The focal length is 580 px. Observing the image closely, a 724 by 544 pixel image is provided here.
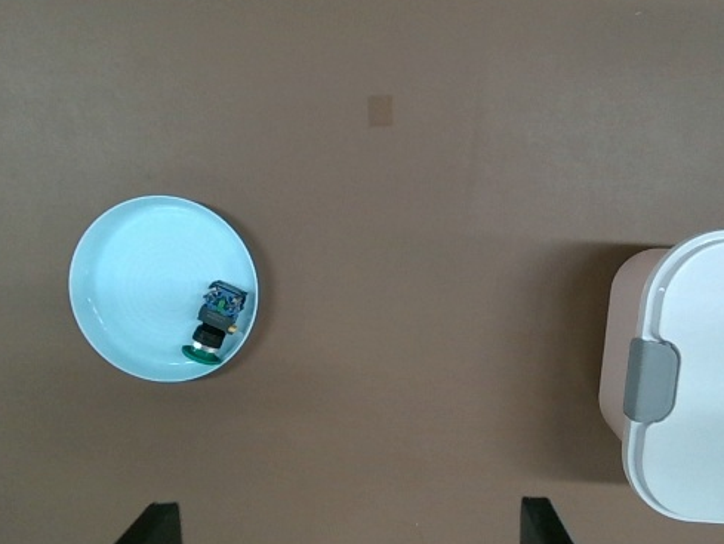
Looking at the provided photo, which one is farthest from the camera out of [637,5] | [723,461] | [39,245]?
[39,245]

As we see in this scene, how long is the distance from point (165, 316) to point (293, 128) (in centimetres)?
23.0

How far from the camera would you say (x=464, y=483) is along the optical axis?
1.969 ft

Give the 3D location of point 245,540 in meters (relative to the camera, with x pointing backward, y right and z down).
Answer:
(-0.616, -0.126, 0.290)

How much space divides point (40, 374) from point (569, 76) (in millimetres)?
613

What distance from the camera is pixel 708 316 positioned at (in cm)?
42.6

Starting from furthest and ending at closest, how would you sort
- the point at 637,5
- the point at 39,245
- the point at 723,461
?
1. the point at 39,245
2. the point at 637,5
3. the point at 723,461

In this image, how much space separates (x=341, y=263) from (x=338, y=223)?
0.131 ft

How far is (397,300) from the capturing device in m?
0.58

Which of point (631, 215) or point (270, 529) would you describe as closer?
point (631, 215)

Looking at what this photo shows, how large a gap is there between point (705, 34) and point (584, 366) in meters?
0.35

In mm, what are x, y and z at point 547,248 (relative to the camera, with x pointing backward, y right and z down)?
(-572, 187, -24)

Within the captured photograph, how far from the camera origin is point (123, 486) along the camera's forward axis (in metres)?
0.61

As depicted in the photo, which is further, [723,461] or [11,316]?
[11,316]

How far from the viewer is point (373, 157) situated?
0.57m

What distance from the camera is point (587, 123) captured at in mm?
558

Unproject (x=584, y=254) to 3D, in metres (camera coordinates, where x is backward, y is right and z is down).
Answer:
(-0.571, 0.225, -0.018)

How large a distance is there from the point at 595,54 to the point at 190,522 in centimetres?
63.7

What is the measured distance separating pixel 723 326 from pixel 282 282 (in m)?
0.39

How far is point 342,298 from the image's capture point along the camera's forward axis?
0.58m

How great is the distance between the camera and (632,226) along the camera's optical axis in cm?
56.6

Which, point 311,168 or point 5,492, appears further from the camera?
point 5,492

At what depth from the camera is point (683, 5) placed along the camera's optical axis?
1.782ft
